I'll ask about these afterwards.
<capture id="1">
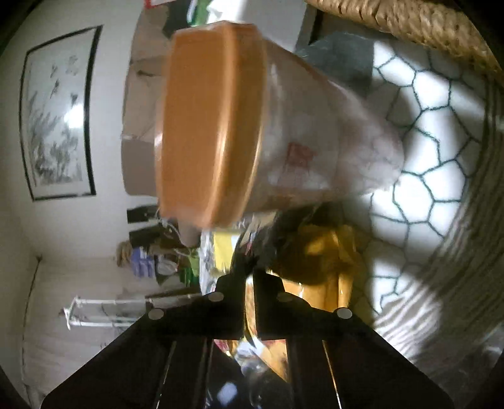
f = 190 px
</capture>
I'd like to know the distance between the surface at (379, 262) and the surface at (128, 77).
It's about 1674 mm.
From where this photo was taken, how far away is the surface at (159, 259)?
The surface at (159, 259) sits about 1818 mm away.
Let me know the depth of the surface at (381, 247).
It's roughly 118 mm from the lens.
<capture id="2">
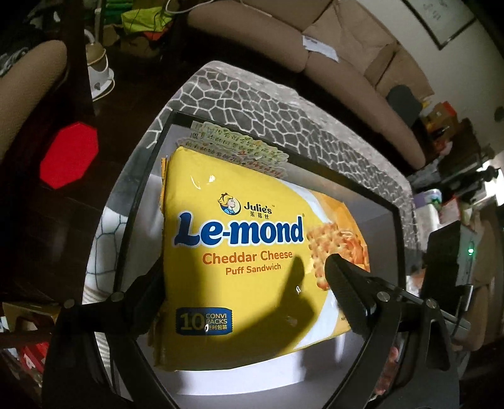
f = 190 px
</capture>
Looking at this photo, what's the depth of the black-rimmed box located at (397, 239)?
The depth is 230 mm.
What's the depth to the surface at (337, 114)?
The surface at (337, 114) sits about 905 mm away.
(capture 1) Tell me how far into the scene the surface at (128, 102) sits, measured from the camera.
Depth: 1078 mm.
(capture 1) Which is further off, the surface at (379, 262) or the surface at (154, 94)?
The surface at (154, 94) is further.
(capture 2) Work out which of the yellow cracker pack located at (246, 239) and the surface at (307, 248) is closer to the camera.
Pretty sure it's the yellow cracker pack located at (246, 239).
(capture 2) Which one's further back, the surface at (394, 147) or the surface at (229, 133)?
Looks like the surface at (394, 147).
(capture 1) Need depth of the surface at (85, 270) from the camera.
I'd say 1676 mm.
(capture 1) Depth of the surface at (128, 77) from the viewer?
The surface at (128, 77) sits about 1002 mm away.
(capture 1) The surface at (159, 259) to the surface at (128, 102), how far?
Around 1501 mm.
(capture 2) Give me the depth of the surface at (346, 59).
I'd say 932 mm.
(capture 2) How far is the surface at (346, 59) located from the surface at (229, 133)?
roughly 1372 mm
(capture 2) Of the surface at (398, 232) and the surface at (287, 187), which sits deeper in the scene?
Probably the surface at (398, 232).
